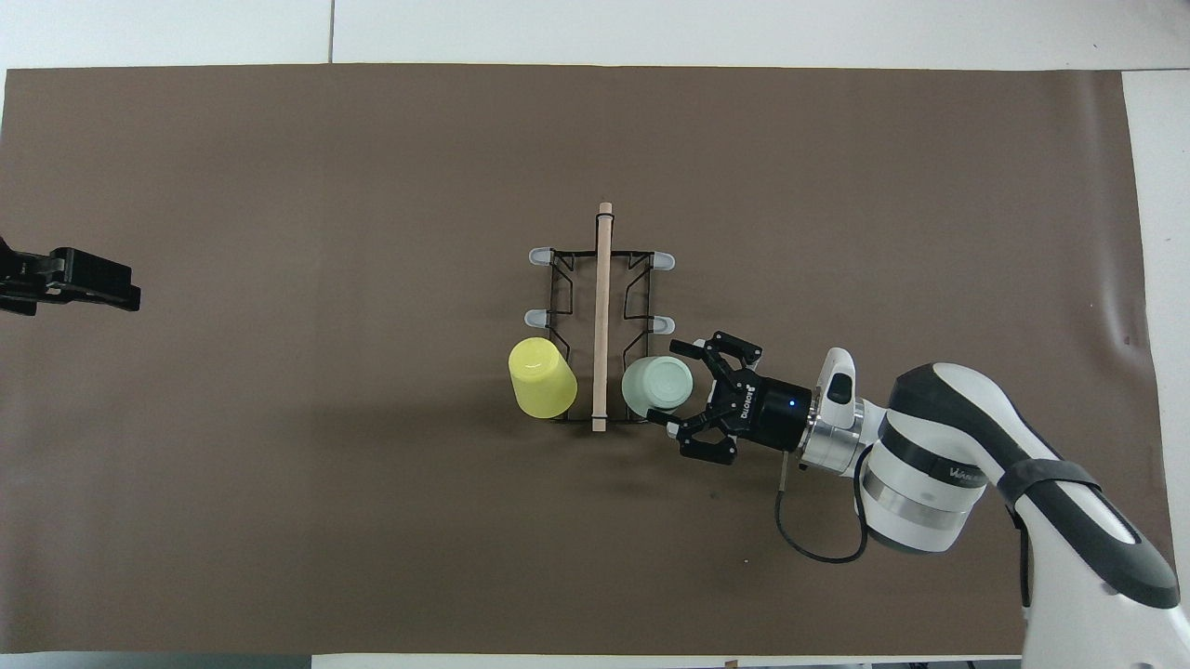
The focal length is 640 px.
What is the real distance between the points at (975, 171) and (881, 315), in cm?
24.6
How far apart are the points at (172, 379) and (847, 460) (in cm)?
84.7
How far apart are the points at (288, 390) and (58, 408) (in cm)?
30.9
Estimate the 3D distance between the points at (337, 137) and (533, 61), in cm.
29.3
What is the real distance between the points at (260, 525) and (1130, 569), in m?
0.88
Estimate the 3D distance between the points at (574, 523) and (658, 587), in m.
0.14
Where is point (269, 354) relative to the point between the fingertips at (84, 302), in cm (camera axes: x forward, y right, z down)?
29.4, 1.0, 5.4
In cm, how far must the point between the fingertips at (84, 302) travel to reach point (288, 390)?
31.0
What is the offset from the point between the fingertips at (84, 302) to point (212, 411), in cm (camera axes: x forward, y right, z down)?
28.9, -6.2, 12.9
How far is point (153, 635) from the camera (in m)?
0.81
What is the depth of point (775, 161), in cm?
88.5
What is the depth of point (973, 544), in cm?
82.4
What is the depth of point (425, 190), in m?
0.88
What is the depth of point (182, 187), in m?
0.88
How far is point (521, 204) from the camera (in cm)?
87.9
